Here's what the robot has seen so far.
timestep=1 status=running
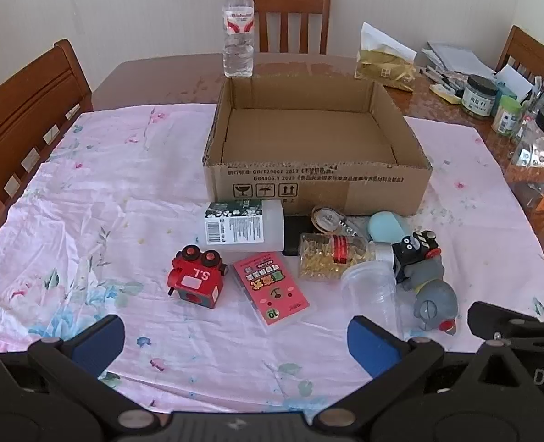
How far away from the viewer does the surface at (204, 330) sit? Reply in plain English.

The surface at (204, 330) sits about 0.296 metres away.

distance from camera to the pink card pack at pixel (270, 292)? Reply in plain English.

Estimated at 0.316 metres.

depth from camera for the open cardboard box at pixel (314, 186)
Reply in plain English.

The depth is 0.359 metres.

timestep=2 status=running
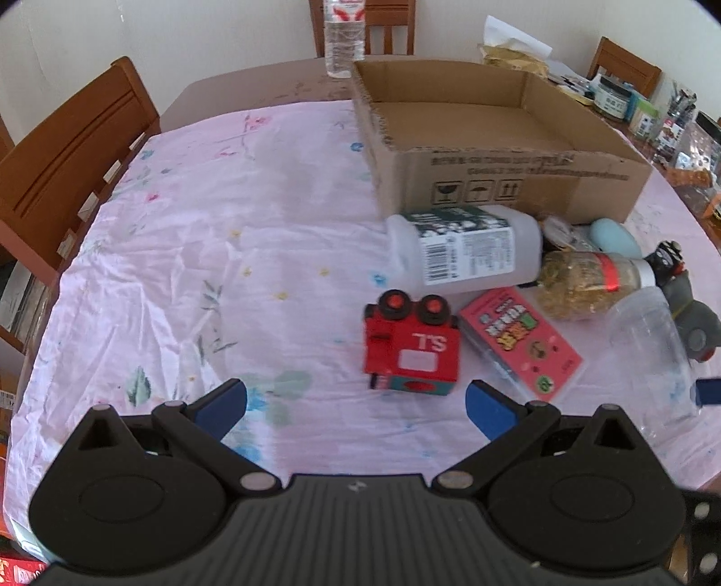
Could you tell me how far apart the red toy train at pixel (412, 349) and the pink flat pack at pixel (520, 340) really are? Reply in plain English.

Looks like 0.072 metres.

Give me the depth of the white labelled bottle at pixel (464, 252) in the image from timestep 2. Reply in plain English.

Roughly 0.169 metres from the viewpoint.

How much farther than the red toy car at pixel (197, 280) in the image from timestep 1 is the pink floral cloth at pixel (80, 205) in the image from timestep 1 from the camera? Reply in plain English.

It's 0.094 metres farther away.

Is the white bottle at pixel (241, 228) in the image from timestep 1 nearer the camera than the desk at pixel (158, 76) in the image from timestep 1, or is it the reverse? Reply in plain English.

The white bottle is the nearer one.

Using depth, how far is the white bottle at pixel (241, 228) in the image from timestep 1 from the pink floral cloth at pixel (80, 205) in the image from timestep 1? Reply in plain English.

0.235 metres or so.

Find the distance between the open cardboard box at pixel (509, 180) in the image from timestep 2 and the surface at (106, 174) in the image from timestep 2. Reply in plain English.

approx 0.543 metres

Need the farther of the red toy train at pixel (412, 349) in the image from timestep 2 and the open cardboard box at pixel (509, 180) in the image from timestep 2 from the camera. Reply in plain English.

The open cardboard box, I'd say.

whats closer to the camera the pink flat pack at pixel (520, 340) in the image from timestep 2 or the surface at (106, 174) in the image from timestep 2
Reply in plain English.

The pink flat pack at pixel (520, 340) in the image from timestep 2.

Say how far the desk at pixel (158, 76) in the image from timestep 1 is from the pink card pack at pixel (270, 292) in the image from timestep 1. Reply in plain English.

Best guess: 0.583 metres.

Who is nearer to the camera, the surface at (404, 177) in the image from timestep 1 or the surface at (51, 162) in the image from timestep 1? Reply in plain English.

The surface at (404, 177) in the image from timestep 1 is nearer.

